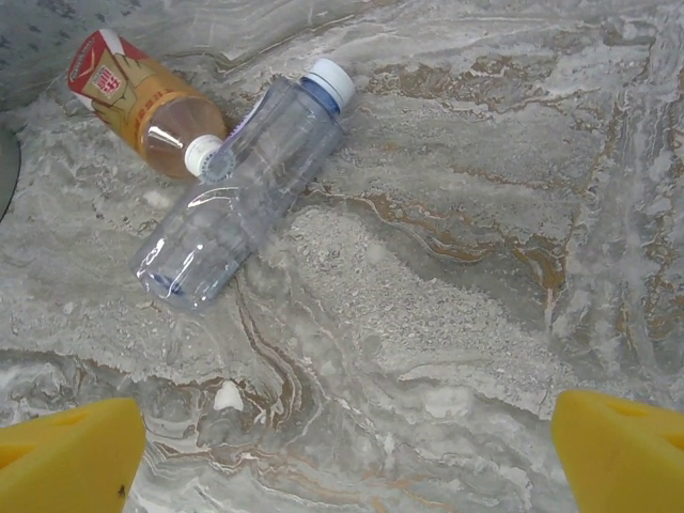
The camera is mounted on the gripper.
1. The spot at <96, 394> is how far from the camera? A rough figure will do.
12 inches.
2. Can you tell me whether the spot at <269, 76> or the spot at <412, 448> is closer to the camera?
The spot at <412, 448>.
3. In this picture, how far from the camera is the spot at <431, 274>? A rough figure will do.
9 inches.
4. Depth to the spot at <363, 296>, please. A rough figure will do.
10 inches.
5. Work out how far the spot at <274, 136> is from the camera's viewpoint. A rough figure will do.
10 inches.
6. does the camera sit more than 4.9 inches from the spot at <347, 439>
Yes.
